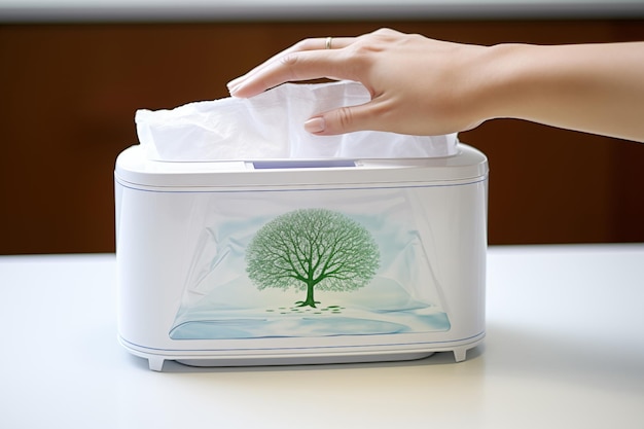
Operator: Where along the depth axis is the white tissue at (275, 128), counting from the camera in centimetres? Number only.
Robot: 102.3
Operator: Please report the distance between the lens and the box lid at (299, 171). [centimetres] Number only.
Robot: 97.3
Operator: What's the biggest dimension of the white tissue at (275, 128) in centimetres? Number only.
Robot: 21.6
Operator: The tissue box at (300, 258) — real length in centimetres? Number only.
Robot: 24.3
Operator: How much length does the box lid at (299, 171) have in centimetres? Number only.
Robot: 24.2
